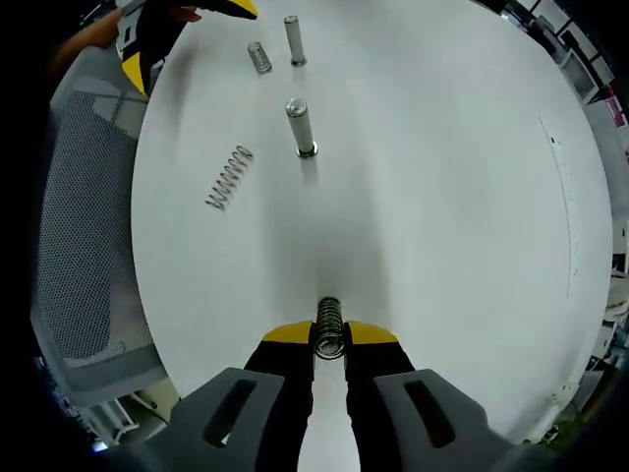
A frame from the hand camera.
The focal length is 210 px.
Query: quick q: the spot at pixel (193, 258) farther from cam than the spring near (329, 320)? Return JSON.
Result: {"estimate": true}
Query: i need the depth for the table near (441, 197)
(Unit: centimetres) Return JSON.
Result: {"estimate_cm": 14.1}
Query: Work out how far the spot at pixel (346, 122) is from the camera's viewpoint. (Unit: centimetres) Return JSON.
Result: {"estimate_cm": 14.7}
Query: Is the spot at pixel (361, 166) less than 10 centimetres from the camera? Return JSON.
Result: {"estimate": false}
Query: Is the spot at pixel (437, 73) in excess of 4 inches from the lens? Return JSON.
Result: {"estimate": true}
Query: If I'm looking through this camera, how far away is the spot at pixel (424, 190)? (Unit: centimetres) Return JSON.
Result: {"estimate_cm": 14.2}
